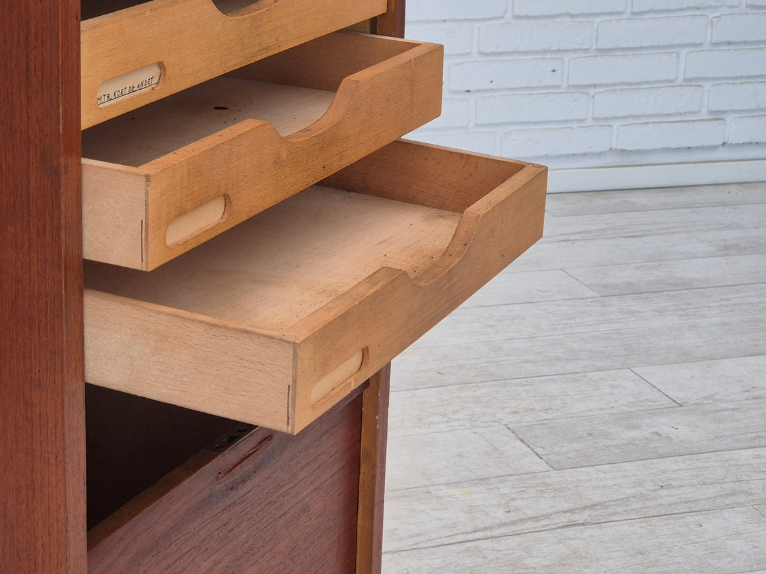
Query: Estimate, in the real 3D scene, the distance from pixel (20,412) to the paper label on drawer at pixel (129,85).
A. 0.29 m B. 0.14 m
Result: A. 0.29 m
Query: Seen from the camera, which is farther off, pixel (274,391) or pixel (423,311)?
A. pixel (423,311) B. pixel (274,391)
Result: A. pixel (423,311)
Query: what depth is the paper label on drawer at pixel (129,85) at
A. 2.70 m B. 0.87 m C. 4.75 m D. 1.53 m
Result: D. 1.53 m
